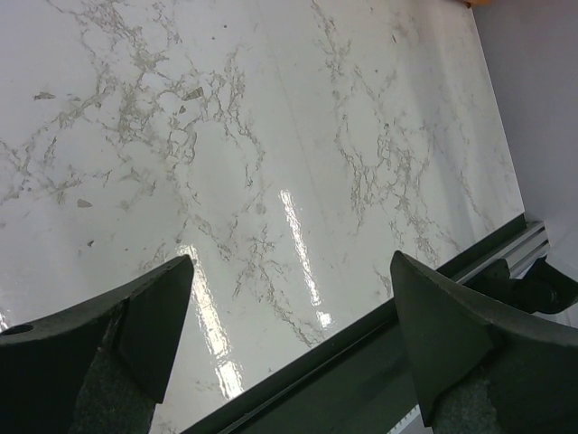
From the camera, how far is the point at 492,337? (in mm) A rough figure will do. Don't use digits. Answer: Seventy-three millimetres.
dist the point at 197,281 to the point at 492,337? (in mm) A rough figure will do. Don't use digits. Answer: Two hundred ninety-six millimetres.
I'd like to know the distance between the point at 210,229 and the point at 354,27. (in mm) A rough figure will do. Don't use digits. Answer: Three hundred sixty millimetres.
